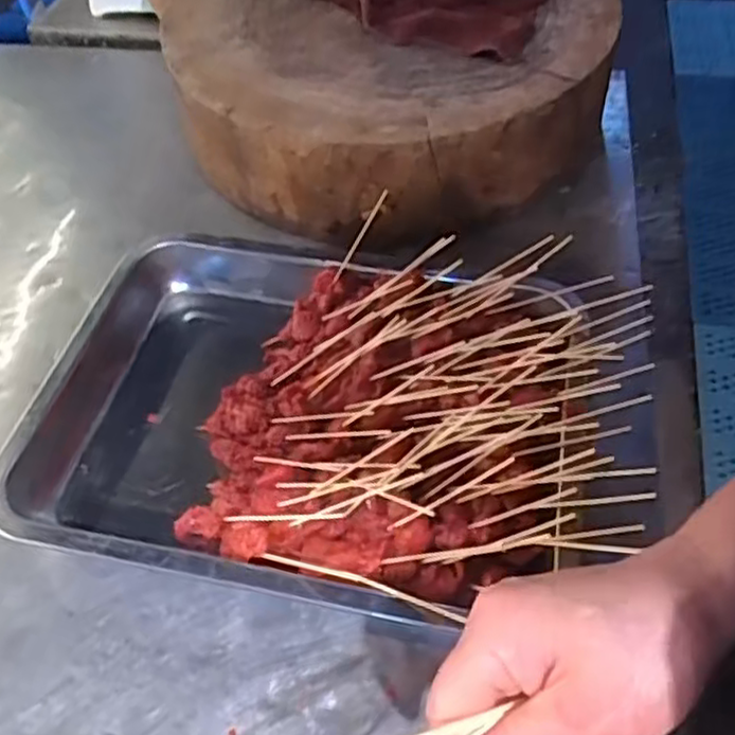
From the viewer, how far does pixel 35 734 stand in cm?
42.1

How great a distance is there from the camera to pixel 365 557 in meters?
0.431

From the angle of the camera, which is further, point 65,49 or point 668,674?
point 65,49

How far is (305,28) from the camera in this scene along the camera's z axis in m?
0.644

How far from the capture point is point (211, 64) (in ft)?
2.012

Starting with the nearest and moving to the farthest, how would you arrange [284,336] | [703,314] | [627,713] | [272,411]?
[627,713] → [272,411] → [284,336] → [703,314]

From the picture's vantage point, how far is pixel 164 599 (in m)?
0.461

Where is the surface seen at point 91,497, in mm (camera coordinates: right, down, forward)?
(-180, 84, 504)

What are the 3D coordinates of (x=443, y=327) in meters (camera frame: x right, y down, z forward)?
(0.053, -0.028, 0.530)

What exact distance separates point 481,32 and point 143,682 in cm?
52.9

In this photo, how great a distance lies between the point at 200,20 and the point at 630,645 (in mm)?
620

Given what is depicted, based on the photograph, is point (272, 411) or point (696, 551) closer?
point (696, 551)

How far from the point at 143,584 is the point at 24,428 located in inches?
4.96

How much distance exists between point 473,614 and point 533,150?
16.71 inches

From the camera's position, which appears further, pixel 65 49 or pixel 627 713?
pixel 65 49

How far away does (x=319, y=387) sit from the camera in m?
0.511

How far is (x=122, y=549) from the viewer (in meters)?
0.437

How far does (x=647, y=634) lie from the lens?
25.9 centimetres

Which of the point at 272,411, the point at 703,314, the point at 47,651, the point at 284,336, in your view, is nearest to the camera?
the point at 47,651

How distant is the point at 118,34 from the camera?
85.7 centimetres

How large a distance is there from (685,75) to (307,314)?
1.692 m

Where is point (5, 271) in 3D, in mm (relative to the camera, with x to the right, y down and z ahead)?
(-309, -82, 646)

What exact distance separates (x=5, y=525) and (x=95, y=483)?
7.1 cm
